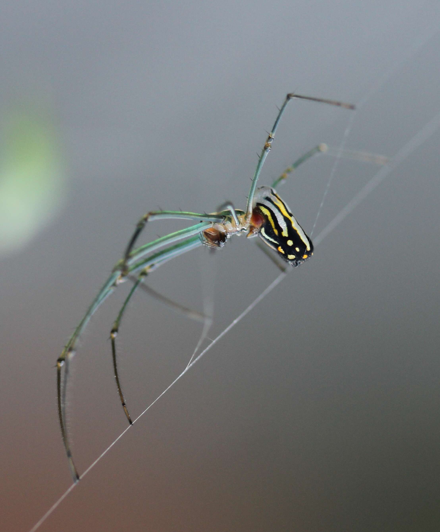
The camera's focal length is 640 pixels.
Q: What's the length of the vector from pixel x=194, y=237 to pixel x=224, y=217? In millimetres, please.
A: approx 3 mm
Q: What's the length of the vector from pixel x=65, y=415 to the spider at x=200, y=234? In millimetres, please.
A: approx 17 mm
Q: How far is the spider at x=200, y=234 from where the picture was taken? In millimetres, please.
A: Roughly 49 mm from the viewpoint.
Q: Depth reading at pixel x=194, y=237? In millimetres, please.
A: The camera is 49 mm from pixel x=194, y=237.
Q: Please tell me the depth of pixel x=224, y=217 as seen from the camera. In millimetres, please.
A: Roughly 48 mm from the viewpoint.
